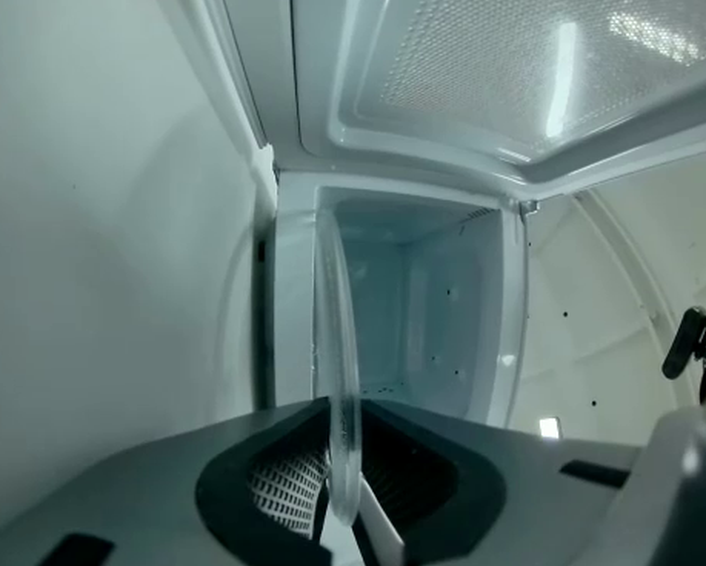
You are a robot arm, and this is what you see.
[request] I'm trying to tell which is farther from the camera, the surface at (x=174, y=348) or the surface at (x=506, y=273).
[a] the surface at (x=506, y=273) [b] the surface at (x=174, y=348)
[reply] [a] the surface at (x=506, y=273)
[request] Checking: how far is the surface at (x=193, y=300) from the surface at (x=506, y=273)?
[a] 0.238 m [b] 0.425 m
[reply] [a] 0.238 m
[request] What's the z-distance of the surface at (x=193, y=300) from the camera?
[a] 0.177 m [b] 0.019 m [c] 0.040 m [d] 0.084 m
[reply] [d] 0.084 m
[request] How far off is the surface at (x=459, y=463) from whoever took this picture?
[a] 0.031 m [b] 0.090 m [c] 0.053 m [d] 0.019 m
[reply] [c] 0.053 m
[request] What is the direct line distance between the surface at (x=253, y=342) and the surface at (x=174, y=348)?
[a] 0.417 m [b] 0.099 m [c] 0.258 m [d] 0.159 m
[reply] [b] 0.099 m
[request] How far does the surface at (x=253, y=342) lie from the point of view of this shot?
[a] 0.258 m [b] 0.166 m
[reply] [b] 0.166 m
[request] What distance separates the surface at (x=389, y=88) from the camera?
[a] 0.088 m [b] 0.059 m
[reply] [a] 0.088 m
[request] Checking: how far is the surface at (x=417, y=326) from my camera right now?
[a] 0.407 m [b] 0.880 m [c] 0.598 m
[reply] [a] 0.407 m
